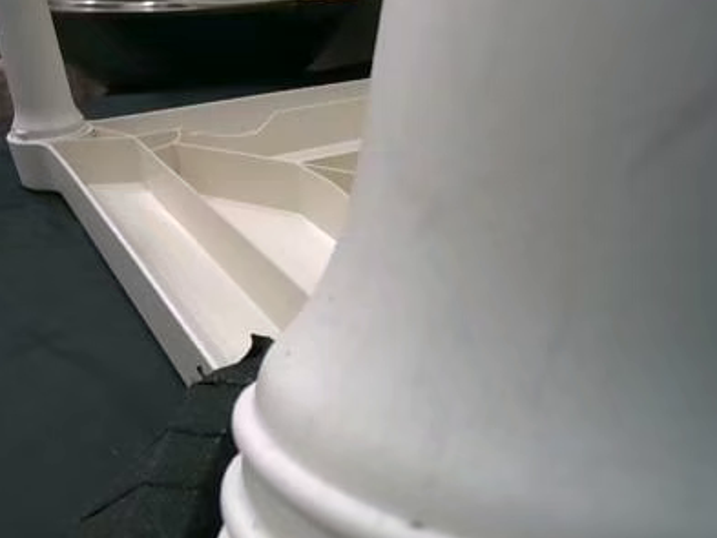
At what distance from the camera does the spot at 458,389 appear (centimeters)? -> 6.2 cm
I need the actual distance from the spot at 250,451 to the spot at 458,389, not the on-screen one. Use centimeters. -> 2.0 cm
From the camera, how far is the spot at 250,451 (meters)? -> 0.068 m
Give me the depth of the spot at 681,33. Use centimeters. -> 5.4 cm
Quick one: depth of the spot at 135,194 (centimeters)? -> 50.3 cm
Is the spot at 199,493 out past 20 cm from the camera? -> No
